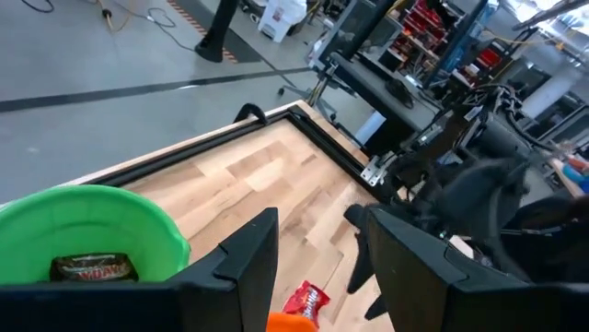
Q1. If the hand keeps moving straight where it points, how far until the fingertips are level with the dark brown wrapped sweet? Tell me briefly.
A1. 178 mm forward.

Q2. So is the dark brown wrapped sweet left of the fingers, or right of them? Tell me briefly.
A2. Left!

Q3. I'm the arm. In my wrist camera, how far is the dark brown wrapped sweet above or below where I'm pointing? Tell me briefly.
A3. Offset is 165 mm down.

